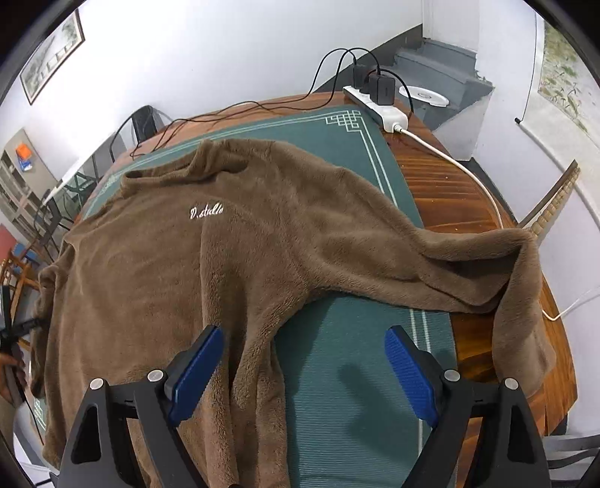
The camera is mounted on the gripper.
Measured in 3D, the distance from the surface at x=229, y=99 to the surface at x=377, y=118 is 169.9 cm.
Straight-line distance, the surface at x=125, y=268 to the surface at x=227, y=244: 16.5 cm.
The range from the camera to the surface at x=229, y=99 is 145.6 cm.
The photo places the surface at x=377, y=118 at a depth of 35.8 cm.
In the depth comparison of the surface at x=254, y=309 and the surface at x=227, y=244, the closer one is the surface at x=254, y=309.
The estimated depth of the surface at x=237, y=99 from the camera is 146.7 cm.
